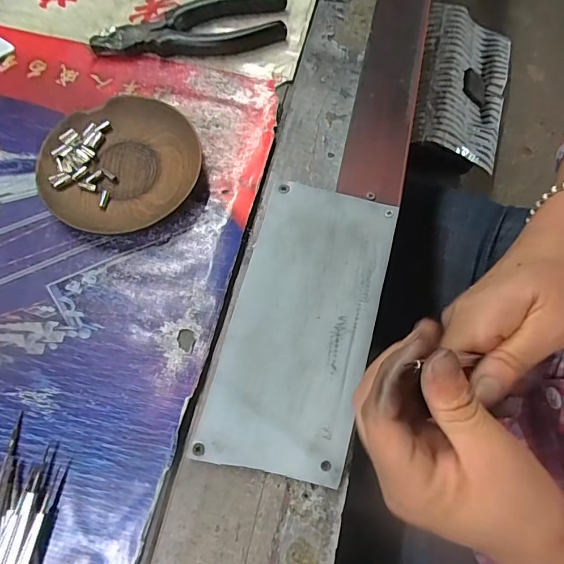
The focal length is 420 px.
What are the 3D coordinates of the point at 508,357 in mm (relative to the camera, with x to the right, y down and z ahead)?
(117, 39, 208)

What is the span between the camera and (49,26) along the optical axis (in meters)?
0.38

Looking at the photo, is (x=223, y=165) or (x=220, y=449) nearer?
(x=220, y=449)

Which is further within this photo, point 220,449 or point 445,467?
point 220,449

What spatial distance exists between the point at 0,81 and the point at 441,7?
1111mm

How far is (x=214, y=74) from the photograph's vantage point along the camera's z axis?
36.1cm

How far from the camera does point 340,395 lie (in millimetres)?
260

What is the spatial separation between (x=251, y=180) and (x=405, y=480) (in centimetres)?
23.2

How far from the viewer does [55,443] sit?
10.16 inches

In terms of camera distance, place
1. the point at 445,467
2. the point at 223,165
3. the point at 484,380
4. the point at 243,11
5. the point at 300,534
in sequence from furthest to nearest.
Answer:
the point at 243,11
the point at 223,165
the point at 300,534
the point at 484,380
the point at 445,467

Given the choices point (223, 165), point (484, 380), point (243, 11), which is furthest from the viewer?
point (243, 11)

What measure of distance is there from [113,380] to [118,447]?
0.04 m

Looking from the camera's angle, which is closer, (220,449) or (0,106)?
(220,449)

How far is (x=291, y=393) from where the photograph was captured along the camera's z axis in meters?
0.26

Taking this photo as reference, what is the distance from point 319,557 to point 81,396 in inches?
7.00

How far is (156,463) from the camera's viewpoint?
25.1cm

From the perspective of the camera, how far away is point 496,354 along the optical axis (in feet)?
0.69

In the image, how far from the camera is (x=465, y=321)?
213mm

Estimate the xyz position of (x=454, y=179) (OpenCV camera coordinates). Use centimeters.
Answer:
(43.6, -25.7, 105.0)

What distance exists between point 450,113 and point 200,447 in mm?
1022

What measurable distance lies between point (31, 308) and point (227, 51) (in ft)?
0.85

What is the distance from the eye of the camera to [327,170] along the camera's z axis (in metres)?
0.33

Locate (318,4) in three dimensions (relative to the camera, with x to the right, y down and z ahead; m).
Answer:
(0.034, -0.253, 0.395)
